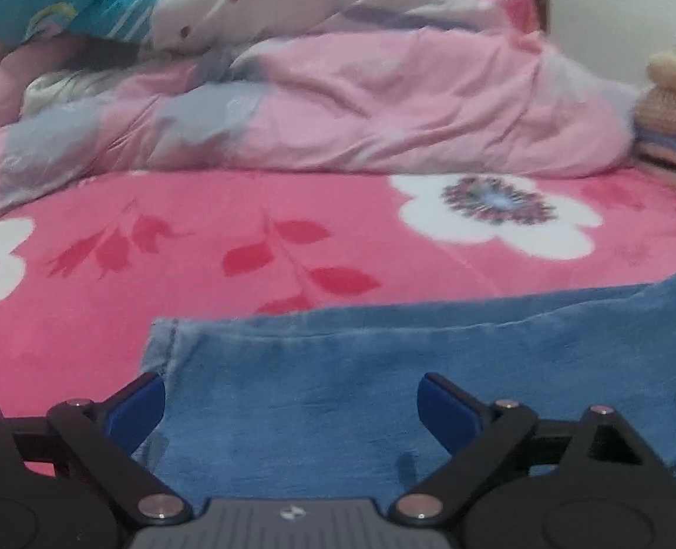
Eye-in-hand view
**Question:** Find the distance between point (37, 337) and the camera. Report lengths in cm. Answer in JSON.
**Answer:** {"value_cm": 25.9}

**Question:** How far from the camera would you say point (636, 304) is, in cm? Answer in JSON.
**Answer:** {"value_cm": 25.4}

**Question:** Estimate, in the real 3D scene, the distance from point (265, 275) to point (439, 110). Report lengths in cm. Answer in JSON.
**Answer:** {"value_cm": 36.0}

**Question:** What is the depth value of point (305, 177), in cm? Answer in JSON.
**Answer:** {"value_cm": 50.5}

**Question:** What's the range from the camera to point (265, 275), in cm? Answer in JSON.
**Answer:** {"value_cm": 33.6}

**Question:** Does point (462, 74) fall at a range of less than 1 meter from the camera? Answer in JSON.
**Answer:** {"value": true}

